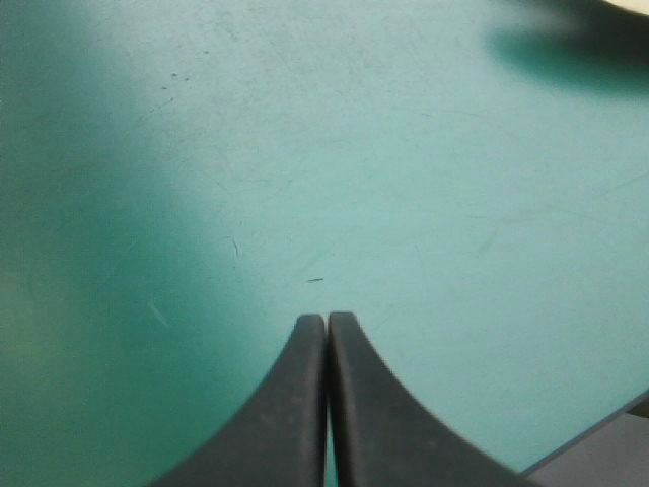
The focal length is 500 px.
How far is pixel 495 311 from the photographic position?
0.864ft

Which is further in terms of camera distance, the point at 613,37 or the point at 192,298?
the point at 613,37

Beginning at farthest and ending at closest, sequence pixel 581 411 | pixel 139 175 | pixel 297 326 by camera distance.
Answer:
pixel 139 175, pixel 581 411, pixel 297 326

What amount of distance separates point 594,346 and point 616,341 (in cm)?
1.1

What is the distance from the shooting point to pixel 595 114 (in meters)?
0.323

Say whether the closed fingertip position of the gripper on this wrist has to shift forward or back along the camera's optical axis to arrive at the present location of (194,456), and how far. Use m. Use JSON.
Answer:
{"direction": "back", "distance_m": 0.054}

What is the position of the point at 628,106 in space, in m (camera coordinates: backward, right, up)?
(-0.325, 0.197, 0.072)

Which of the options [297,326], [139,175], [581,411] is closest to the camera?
[297,326]

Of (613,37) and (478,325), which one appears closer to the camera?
(478,325)

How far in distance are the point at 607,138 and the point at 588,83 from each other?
0.046m

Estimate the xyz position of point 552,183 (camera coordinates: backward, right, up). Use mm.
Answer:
(-300, 138, 21)

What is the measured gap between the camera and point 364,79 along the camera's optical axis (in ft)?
1.138

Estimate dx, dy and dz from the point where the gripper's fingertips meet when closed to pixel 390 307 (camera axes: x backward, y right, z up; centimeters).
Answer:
(-14.7, 3.6, -1.6)

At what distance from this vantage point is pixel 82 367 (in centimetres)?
25.9

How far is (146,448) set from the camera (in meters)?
0.239

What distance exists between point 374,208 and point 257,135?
9.3cm

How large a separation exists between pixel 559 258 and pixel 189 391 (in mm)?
208

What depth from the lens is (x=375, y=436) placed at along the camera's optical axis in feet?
0.226

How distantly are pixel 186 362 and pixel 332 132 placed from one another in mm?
166

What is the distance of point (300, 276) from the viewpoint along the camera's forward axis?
278mm

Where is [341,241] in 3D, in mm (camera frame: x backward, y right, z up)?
(-288, 12, -14)

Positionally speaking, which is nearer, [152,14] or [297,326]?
[297,326]

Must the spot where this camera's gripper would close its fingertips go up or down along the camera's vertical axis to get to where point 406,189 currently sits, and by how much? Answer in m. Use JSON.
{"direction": "up", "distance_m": 0.049}

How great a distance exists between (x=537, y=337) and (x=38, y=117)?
1.112 feet

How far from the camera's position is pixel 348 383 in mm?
85

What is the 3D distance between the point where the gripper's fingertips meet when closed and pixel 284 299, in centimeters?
15.4

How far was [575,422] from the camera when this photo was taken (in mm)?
236
